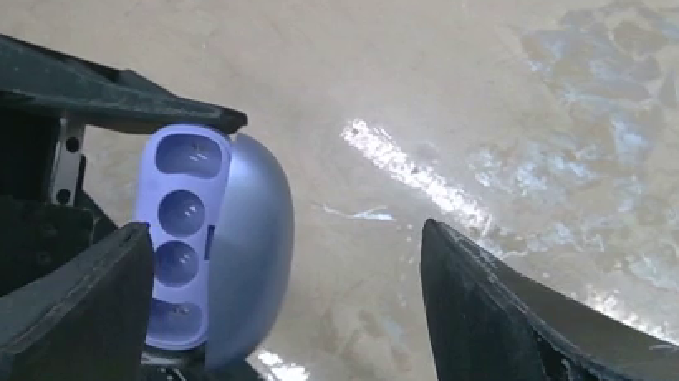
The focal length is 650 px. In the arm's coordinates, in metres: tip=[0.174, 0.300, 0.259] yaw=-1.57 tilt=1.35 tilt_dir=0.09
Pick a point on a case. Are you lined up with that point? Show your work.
Case: at (229, 239)
Where the gripper would land, going straight down: (457, 373)
Offset right in the image ≈ -0.021 m
Offset up in the image ≈ 0.006 m
Image right, in the arm's axes = (cos(yaw), sin(yaw)) = (cos(-1.57), sin(-1.57)) = (0.001, -1.000)
Image up, in the arm's axes = (-sin(yaw), cos(yaw)) = (1.000, 0.001)
Move = offset right · image right + offset up · image up = -0.021 · (0.001, -1.000) + 0.006 · (1.000, 0.001) = (0.006, 0.021) m
Goal = tip + move = (0.174, 0.300) + (0.006, 0.021) = (0.180, 0.321) m
Distance to move = √(0.006² + 0.021²) = 0.022 m
Lined up (within 0.02 m)? 0.022 ≥ 0.02, so no
